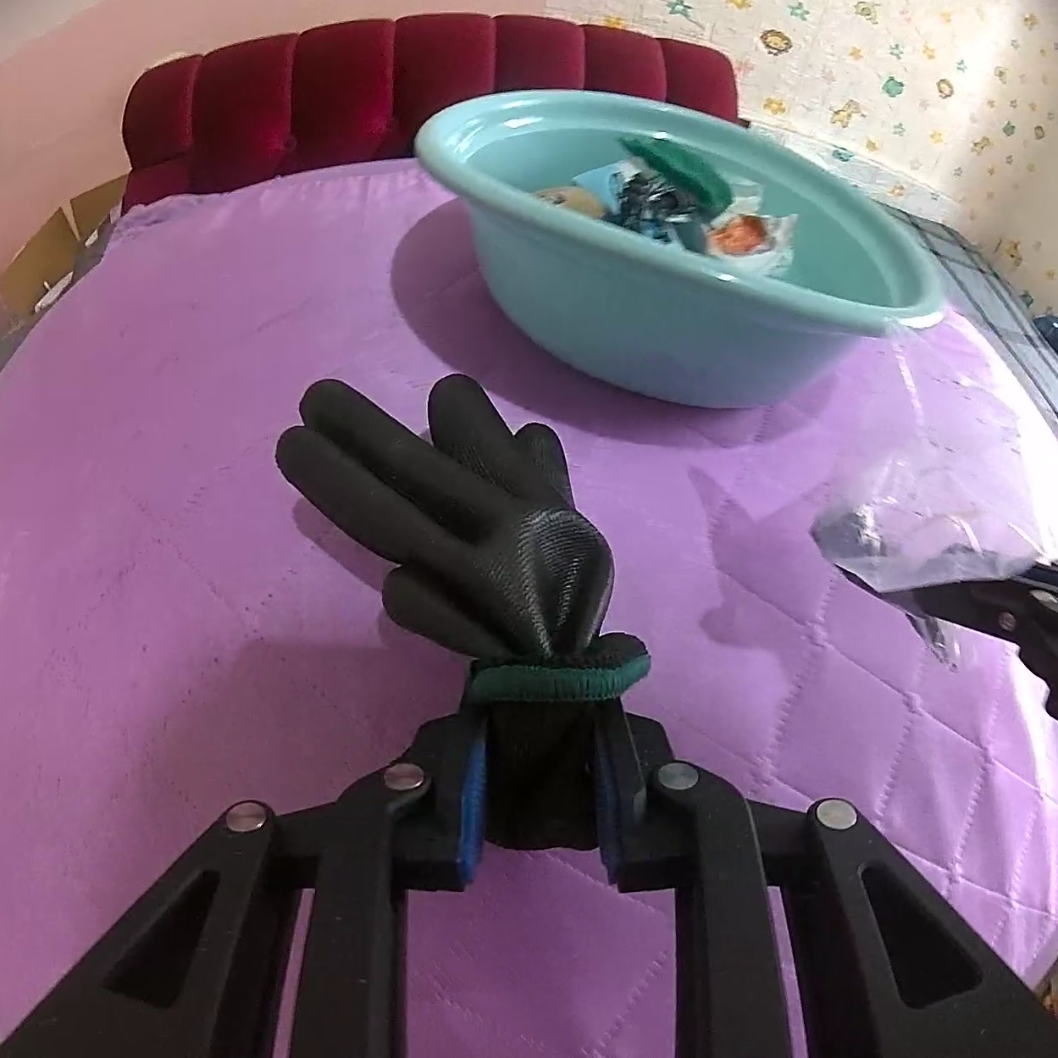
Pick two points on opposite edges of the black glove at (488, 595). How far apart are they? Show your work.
True size ≈ 4.9 cm
Edge pixels: (420, 634), (599, 533)
Apparent size = √((599 − 420)² + (634 − 533)²) = 206 px
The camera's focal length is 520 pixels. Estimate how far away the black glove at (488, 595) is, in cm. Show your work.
Depth = focal length × true size ÷ apparent size = 520 × 4.9 ÷ 206 = 12.4 cm
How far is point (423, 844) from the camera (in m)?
0.067
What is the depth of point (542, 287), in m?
0.186
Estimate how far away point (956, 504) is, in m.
0.093
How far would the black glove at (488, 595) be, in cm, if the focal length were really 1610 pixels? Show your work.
Depth = focal length × true size ÷ apparent size = 1610 × 4.9 ÷ 206 = 38.3 cm
